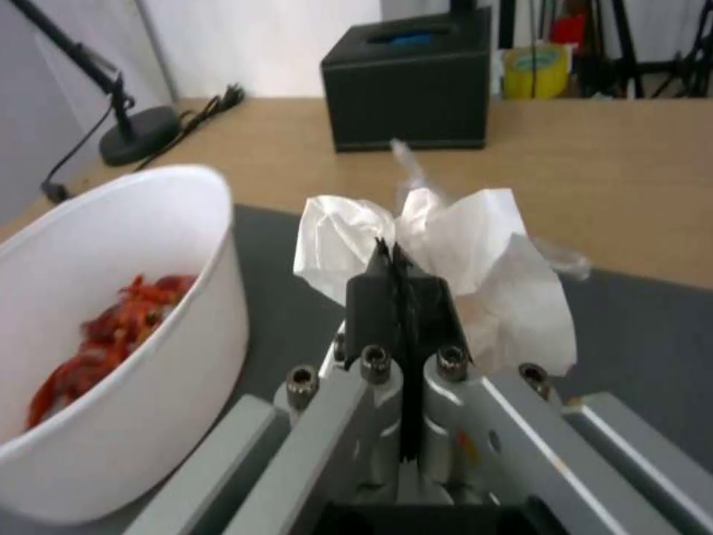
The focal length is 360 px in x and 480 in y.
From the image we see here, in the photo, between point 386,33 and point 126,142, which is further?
point 126,142

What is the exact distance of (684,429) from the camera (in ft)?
0.68

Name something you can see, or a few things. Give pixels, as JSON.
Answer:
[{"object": "crumpled white tissue", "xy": [447, 253]}]

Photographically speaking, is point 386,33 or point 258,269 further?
point 386,33

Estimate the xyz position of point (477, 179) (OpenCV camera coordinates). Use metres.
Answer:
(0.133, -0.072, 0.401)

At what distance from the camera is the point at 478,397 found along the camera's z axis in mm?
82

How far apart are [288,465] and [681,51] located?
9.512ft

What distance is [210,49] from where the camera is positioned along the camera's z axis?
0.74m

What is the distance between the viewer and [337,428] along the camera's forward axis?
2.82 inches

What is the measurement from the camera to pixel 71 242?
340mm

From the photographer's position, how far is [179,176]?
13.46 inches

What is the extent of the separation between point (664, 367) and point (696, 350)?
0.02 m

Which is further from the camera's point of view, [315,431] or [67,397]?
[67,397]

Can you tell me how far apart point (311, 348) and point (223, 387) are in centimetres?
7.1

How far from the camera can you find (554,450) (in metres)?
0.07

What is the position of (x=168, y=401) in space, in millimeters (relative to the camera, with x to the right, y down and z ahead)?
(-113, 60, 219)

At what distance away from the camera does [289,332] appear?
0.31 meters

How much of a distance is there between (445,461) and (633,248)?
29.4 centimetres
